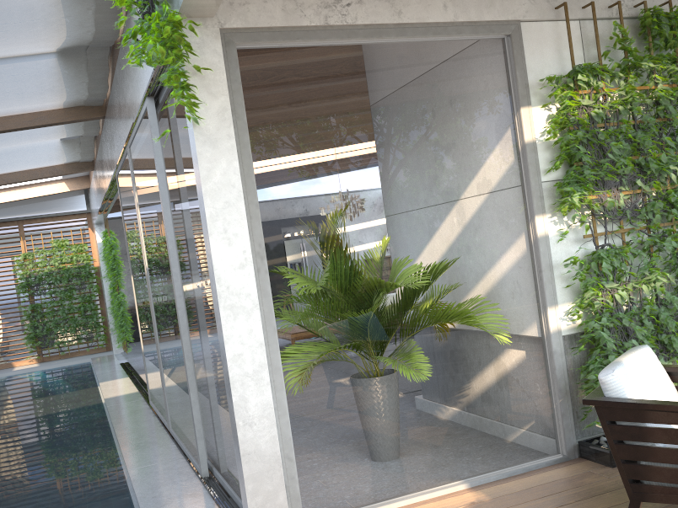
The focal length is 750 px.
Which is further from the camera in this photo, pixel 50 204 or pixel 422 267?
pixel 50 204

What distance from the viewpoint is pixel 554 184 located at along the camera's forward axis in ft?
14.9

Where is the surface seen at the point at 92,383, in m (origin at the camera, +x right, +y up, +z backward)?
(-3.90, -2.05, -11.79)

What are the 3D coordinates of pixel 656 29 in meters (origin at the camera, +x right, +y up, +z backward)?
(1.96, 1.39, -4.63)

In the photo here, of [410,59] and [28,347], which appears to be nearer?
[410,59]

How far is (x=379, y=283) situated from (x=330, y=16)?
1.47m

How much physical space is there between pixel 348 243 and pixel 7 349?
60.0 ft

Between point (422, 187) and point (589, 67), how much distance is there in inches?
48.2

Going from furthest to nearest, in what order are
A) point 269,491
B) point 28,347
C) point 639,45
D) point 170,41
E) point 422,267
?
1. point 28,347
2. point 639,45
3. point 422,267
4. point 269,491
5. point 170,41

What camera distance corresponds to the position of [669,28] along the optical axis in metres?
4.63

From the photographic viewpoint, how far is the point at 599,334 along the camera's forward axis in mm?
4413

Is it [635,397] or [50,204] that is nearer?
[635,397]

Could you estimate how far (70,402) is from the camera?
401 inches

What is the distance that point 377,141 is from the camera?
4175 millimetres

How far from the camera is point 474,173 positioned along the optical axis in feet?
14.4

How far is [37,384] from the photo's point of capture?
12686 millimetres

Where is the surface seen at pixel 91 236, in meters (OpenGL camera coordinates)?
(-5.44, 0.39, -16.48)

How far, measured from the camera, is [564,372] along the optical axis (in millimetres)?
4482

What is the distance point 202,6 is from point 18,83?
14.8 ft

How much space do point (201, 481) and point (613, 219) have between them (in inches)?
128

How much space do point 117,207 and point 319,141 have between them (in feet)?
47.3

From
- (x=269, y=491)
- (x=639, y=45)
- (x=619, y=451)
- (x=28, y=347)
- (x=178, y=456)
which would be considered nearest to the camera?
(x=619, y=451)

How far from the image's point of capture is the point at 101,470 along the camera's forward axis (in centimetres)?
618
